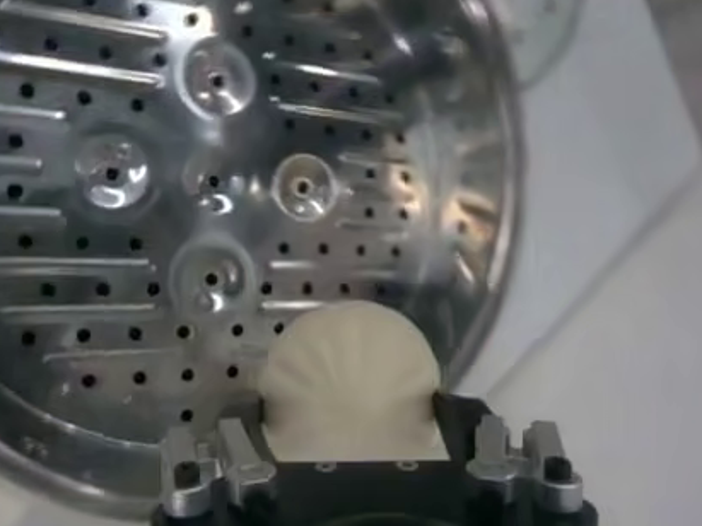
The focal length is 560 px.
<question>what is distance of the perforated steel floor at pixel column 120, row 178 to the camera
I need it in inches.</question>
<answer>Close to 10.9 in.</answer>
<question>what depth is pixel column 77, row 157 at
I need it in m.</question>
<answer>Close to 0.266 m.</answer>
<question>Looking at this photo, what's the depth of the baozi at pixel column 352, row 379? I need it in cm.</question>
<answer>Roughly 23.0 cm.</answer>
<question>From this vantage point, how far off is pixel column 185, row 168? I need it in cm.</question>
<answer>Close to 29.0 cm.</answer>
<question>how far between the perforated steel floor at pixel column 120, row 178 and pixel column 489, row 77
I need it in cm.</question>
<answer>It comes to 19.6 cm.</answer>
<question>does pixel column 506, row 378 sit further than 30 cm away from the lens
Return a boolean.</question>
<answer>true</answer>
